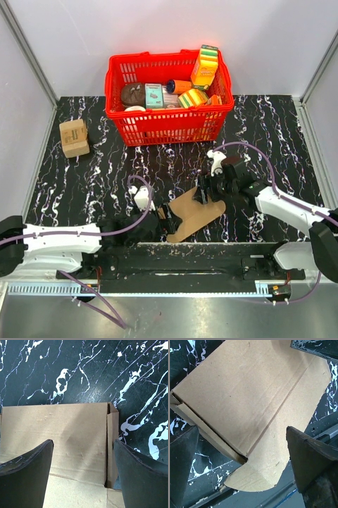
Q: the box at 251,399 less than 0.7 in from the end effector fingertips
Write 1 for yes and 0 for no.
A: 0
